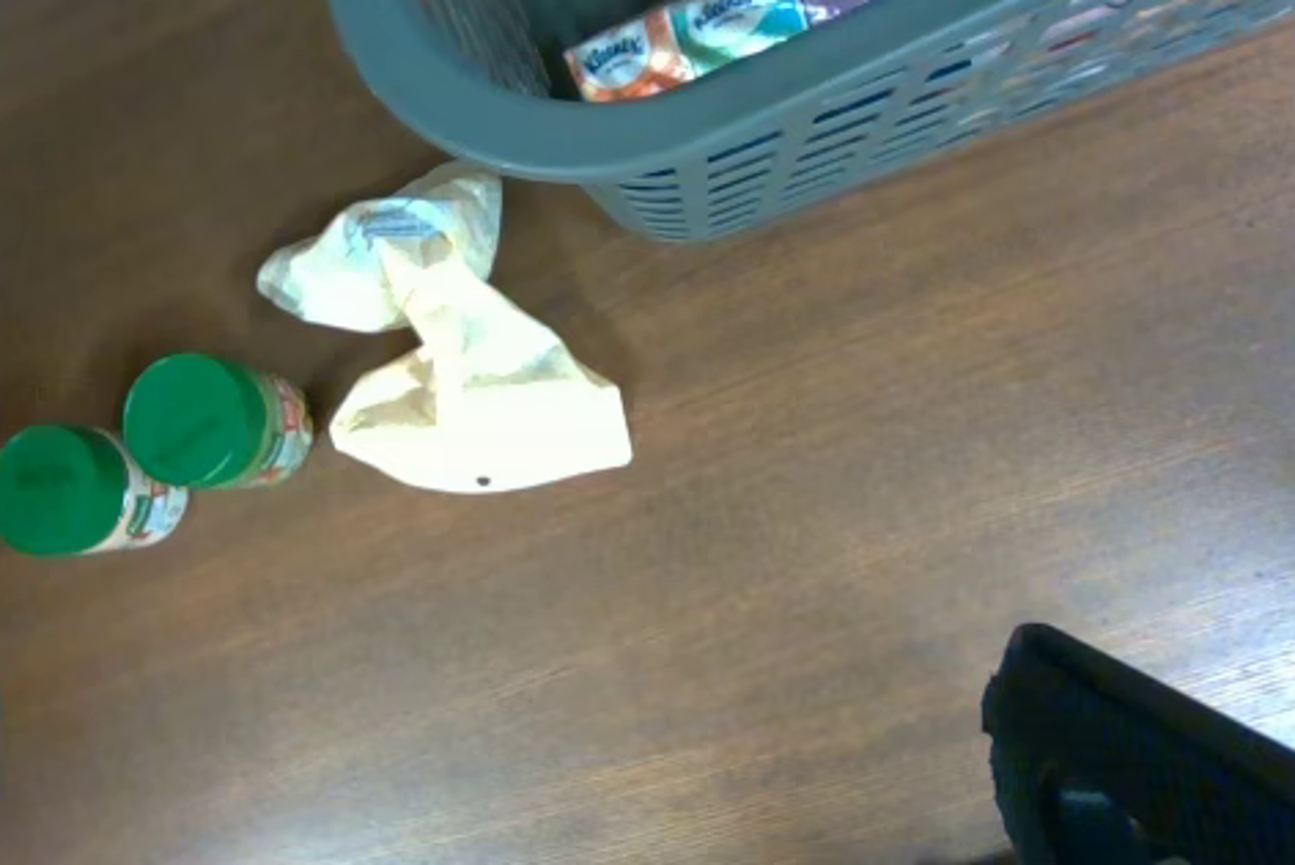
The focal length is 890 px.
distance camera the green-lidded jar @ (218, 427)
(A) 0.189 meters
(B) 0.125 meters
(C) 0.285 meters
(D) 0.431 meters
D
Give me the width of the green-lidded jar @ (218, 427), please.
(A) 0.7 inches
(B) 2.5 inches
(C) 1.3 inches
B
